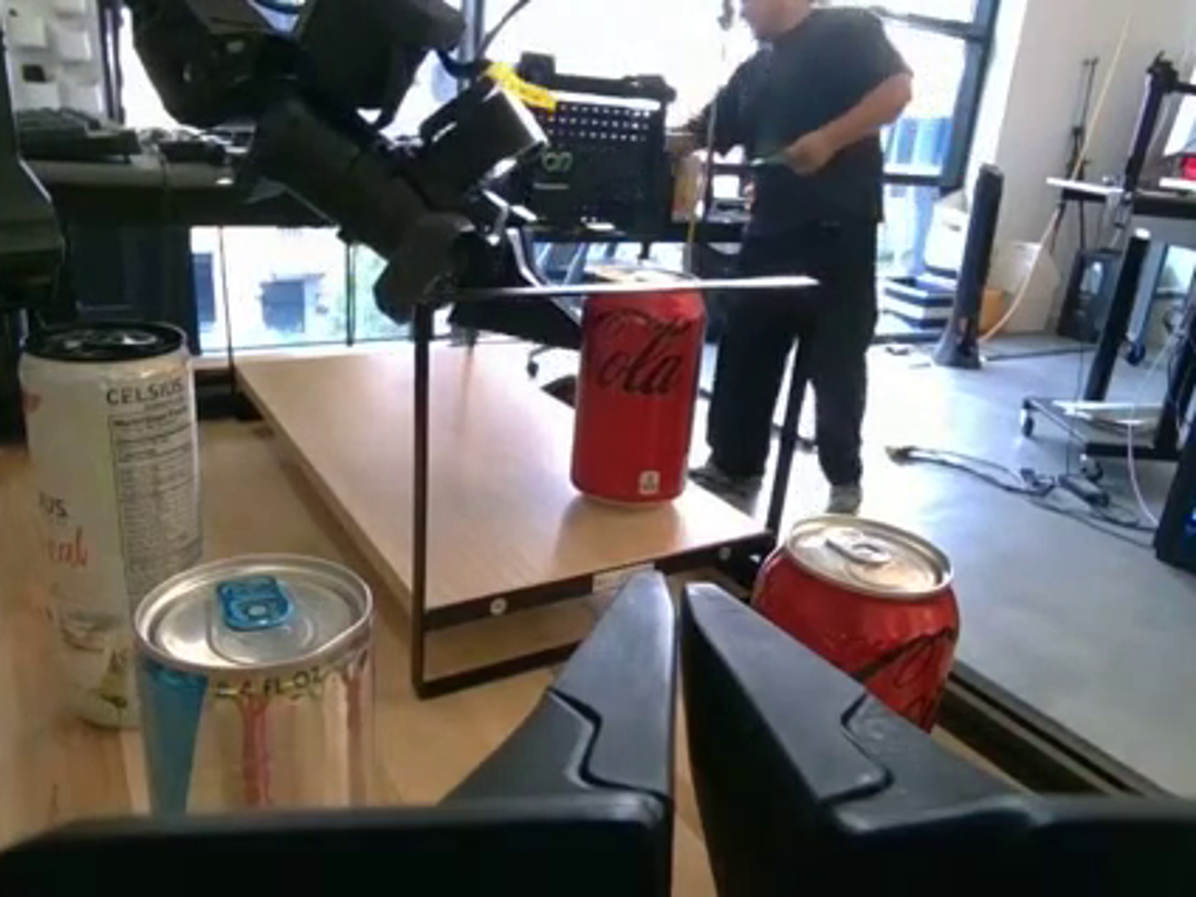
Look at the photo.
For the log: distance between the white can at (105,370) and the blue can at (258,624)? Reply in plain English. My estimate is 6 inches.
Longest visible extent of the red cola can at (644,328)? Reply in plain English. I'd say 4 inches.
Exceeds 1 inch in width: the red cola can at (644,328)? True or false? True
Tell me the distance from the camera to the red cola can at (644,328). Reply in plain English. Depth: 18 inches.
